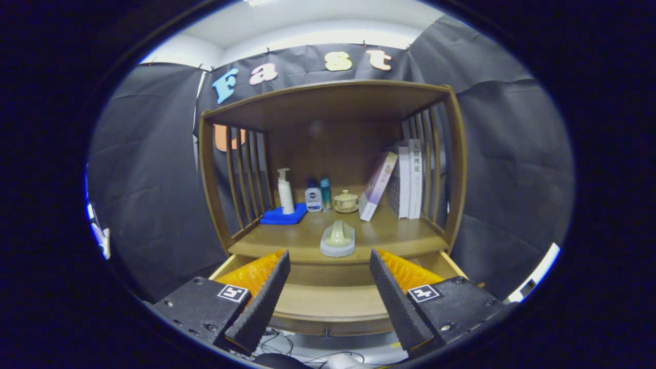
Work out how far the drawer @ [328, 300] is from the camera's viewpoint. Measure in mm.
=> approximately 285 mm
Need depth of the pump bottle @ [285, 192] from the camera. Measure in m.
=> approximately 0.564 m
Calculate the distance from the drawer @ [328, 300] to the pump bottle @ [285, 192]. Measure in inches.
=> approximately 16.4 in
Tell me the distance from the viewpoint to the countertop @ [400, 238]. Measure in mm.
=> approximately 357 mm
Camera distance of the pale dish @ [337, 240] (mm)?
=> approximately 316 mm
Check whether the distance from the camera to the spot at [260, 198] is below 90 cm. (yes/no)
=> yes
